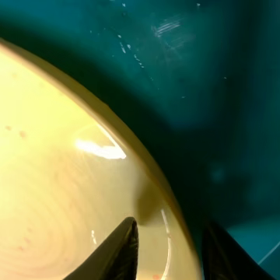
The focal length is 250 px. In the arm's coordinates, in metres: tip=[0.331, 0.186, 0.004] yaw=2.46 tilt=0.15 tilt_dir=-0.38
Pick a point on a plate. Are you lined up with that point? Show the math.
Plate: at (24, 179)
Where the gripper would land: (168, 231)
Gap right in the picture ~ -0.054 m
Gap up in the picture ~ 0.018 m
Picture right, in the arm's axes = (cos(yaw), sin(yaw)) = (cos(2.46), sin(2.46)) = (-0.777, 0.630)
Picture up, in the arm's axes = (-sin(yaw), cos(yaw)) = (-0.630, -0.777)
Move = gap right * picture right + gap up * picture up = -0.054 * (-0.777, 0.630) + 0.018 * (-0.630, -0.777) = (0.031, -0.048) m
Goal = tip + move = (0.331, 0.186) + (0.031, -0.048) = (0.362, 0.138) m
Length of the move = sqrt(0.031**2 + (-0.048)**2) = 0.057 m
Lined up (within 0.02 m)? 0.057 >= 0.02, so no
